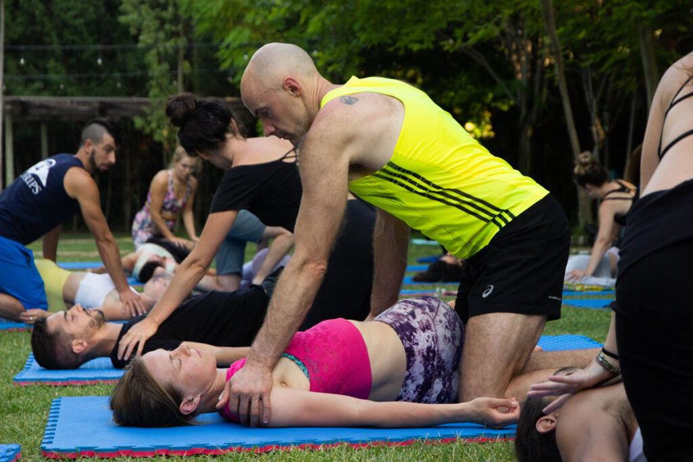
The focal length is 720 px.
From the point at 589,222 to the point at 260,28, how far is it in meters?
8.02

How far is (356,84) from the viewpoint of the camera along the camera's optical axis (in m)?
2.85

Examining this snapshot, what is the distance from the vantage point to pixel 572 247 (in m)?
13.3

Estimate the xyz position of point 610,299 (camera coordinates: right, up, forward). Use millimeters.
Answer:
(2574, -674, 6996)

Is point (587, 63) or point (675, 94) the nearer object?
point (675, 94)

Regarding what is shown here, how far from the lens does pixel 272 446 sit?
100.0 inches

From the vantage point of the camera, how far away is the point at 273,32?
1556 cm

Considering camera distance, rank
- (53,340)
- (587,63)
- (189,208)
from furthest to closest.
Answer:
(587,63), (189,208), (53,340)

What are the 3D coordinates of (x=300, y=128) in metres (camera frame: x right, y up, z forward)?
(-0.18, 0.41, 2.86)

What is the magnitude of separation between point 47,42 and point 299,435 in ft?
87.6

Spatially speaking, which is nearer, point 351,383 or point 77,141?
point 351,383

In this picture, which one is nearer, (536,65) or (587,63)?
(587,63)

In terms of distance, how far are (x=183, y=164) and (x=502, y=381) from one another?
6241mm

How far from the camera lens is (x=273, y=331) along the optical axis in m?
2.60

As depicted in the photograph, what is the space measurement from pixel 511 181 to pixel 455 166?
26 cm

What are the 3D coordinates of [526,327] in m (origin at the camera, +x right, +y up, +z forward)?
(0.71, -0.38, 2.82)

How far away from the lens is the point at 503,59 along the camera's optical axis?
17094 millimetres

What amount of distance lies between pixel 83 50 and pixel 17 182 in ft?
73.5

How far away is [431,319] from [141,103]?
1940 centimetres

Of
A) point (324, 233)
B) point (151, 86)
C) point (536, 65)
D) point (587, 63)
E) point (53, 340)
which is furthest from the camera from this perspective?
point (151, 86)

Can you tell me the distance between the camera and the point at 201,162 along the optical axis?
8477mm

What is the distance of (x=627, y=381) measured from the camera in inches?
62.2

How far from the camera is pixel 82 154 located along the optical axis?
18.9 ft
